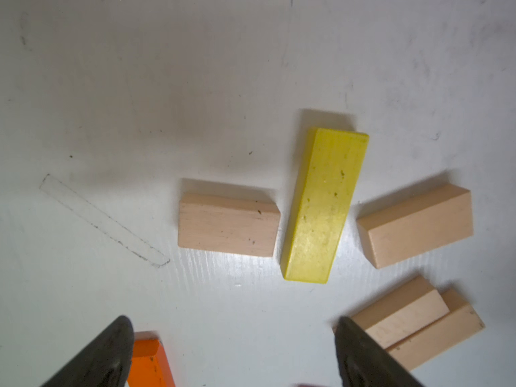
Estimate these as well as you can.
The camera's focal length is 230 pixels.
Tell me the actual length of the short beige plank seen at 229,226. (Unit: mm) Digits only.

58

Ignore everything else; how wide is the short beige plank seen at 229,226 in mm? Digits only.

32

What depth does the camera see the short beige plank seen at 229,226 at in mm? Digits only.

132

